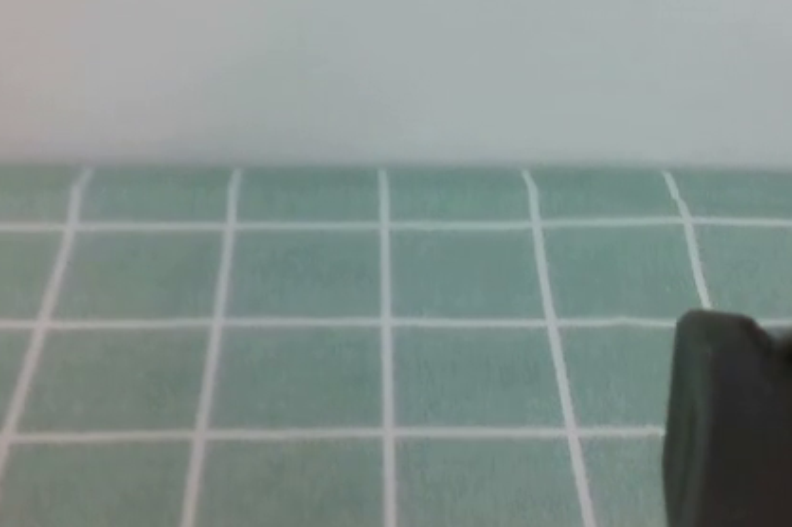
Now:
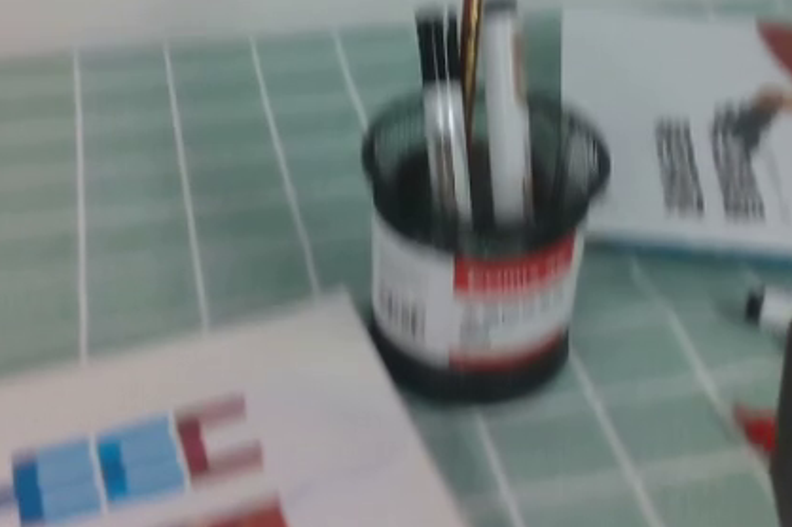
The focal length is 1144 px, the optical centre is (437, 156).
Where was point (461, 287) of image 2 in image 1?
out of view
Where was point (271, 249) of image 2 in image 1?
out of view
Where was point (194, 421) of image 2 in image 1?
out of view
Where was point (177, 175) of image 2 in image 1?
[173, 448]
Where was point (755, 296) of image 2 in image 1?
out of view
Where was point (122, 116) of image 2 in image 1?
[117, 298]
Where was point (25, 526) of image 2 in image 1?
out of view
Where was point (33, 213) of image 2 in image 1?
out of view
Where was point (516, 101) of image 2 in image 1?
out of view
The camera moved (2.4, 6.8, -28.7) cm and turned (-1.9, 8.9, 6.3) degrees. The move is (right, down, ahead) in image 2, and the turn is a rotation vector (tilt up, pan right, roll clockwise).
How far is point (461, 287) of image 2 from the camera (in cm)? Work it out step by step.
In image 1: out of view, so can't triangulate
Depth by eye ≈ 41.7 cm
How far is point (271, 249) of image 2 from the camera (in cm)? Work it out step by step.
In image 1: out of view, so can't triangulate
Depth by eye ≈ 53.3 cm
